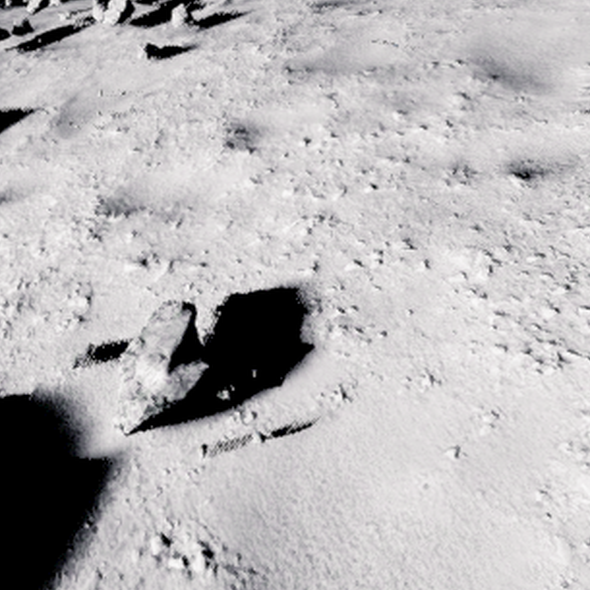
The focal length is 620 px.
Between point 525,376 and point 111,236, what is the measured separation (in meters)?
3.01

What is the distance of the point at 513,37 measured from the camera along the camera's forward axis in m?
4.96

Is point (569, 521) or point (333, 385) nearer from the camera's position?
point (569, 521)

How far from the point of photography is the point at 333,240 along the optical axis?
354 centimetres

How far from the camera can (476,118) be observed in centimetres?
413

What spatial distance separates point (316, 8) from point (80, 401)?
578 centimetres

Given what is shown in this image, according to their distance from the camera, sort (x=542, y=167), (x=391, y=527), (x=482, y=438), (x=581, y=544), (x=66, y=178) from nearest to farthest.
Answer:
(x=581, y=544)
(x=391, y=527)
(x=482, y=438)
(x=542, y=167)
(x=66, y=178)

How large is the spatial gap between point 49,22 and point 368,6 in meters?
6.88

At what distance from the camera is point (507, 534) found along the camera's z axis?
6.25 ft

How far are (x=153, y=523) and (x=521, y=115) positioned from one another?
3283 millimetres

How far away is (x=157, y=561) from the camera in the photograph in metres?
2.28

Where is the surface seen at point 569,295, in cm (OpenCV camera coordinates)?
(123, 0, 265)

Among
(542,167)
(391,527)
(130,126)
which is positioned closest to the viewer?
(391,527)

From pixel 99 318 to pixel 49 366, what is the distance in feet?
1.25

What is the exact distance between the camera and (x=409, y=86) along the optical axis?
4828 millimetres

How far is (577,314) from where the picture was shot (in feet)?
8.34

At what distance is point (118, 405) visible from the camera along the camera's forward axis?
2.69 m

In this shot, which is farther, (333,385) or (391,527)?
(333,385)

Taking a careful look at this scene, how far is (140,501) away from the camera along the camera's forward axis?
2529 millimetres

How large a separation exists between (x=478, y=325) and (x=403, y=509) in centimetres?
96

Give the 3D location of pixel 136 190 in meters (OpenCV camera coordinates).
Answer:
(-1.12, -0.73, 4.82)

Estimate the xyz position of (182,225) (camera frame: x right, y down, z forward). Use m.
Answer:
(-0.69, -0.42, 4.19)

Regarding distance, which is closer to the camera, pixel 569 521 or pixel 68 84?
pixel 569 521
